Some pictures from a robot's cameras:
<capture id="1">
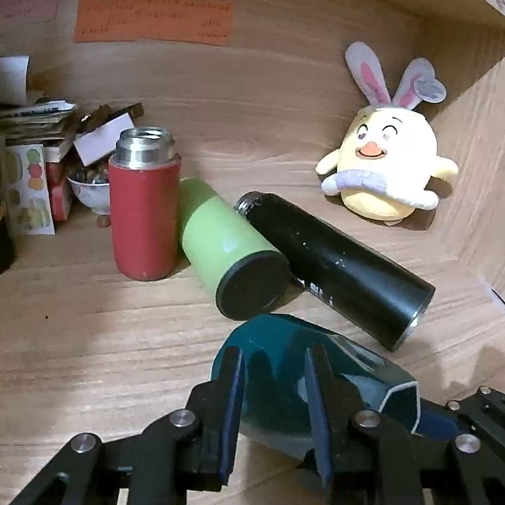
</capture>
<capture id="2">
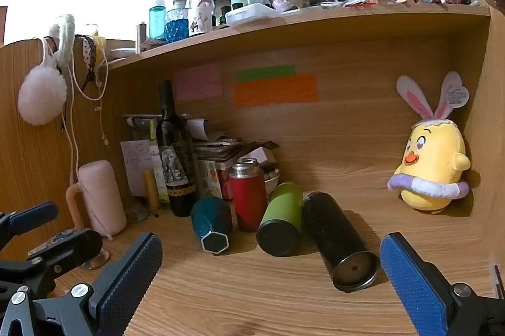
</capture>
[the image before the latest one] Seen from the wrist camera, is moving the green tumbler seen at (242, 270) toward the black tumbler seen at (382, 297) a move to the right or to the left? right
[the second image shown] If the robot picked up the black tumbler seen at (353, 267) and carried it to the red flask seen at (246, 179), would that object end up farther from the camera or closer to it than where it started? farther
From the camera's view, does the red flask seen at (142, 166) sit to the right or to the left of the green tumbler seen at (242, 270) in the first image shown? left
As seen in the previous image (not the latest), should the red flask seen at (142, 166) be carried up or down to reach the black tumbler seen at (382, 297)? down
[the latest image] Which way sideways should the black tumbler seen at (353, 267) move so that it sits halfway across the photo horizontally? left
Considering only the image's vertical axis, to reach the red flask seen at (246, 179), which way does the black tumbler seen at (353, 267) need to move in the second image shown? up
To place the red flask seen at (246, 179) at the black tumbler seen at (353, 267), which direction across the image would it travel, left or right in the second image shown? right
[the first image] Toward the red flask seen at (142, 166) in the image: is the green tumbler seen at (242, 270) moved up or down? up
